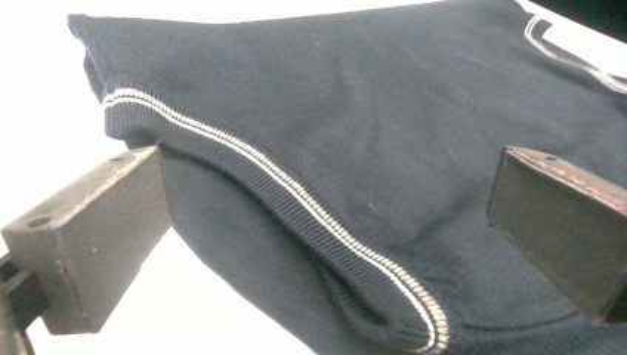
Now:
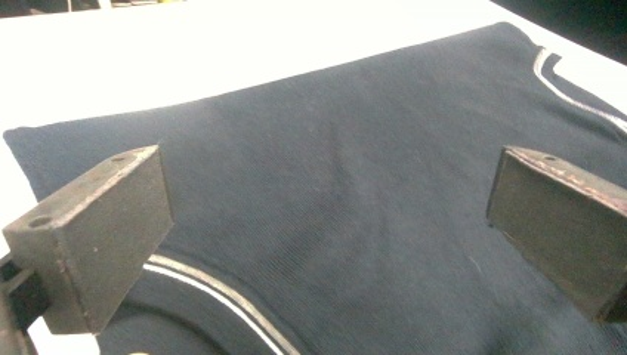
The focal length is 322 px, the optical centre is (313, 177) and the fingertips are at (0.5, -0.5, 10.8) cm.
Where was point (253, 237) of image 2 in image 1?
[266, 118]
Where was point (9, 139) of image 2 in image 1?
[72, 19]
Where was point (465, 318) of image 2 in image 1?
[439, 187]
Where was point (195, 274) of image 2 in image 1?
[219, 134]
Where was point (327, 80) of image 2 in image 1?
[333, 23]
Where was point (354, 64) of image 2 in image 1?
[358, 13]
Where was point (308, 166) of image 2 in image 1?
[313, 79]
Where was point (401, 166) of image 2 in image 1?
[394, 88]
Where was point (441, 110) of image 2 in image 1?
[435, 55]
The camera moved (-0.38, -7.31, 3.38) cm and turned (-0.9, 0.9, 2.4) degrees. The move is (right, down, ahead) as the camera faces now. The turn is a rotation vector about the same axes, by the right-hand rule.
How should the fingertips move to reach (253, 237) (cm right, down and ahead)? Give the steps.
Same point in image 1: (266, 118)
Lens distortion: small
Without the rotation = (266, 118) rotated by (0.9, -0.9, -2.4) degrees = (258, 115)
Parallax in y = 115 - 237 = -122 px
Pixels from centre = 115 - 177 = -62 px
Depth = (focal length * move down - pixels from centre * move ahead) / parallax = (322 * (-7.31) - (-62) * 3.38) / (-122) = (-2353.82 - (-209.56)) / (-122) = -2144.26 / (-122) = 17.6 cm
Right of the camera = (x - centre x) * depth / focal length = (253 - 313) * 17.6 / 322 = -3.3 cm
Down from the camera = (y - centre y) * depth / focal length = (237 - 177) * 17.6 / 322 = 3.3 cm
From the fingertips = (right, down, depth) - fingertips = (-3.3, 3.3, 17.6) - (0.5, -0.5, 10.8) = (-3.8, 3.8, 6.8) cm
Would closing now pinch that exact spot? no
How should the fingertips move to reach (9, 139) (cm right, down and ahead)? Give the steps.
Same point in image 1: (72, 19)
Lens distortion: small
Without the rotation = (72, 19) rotated by (0.9, -0.9, -2.4) degrees = (55, 21)
Parallax in y = 21 - 139 = -118 px
Pixels from centre = 21 - 177 = -156 px
Depth = (focal length * move down - pixels from centre * move ahead) / parallax = (322 * (-7.31) - (-156) * 3.38) / (-118) = (-2353.82 - (-527.28)) / (-118) = -1826.54 / (-118) = 15.5 cm
Right of the camera: about -14.8 cm
Down from the camera: about -1.8 cm
From the fingertips = (right, down, depth) - fingertips = (-14.8, -1.8, 15.5) - (0.5, -0.5, 10.8) = (-15.3, -1.3, 4.7) cm
Would closing now pinch that exact spot? no
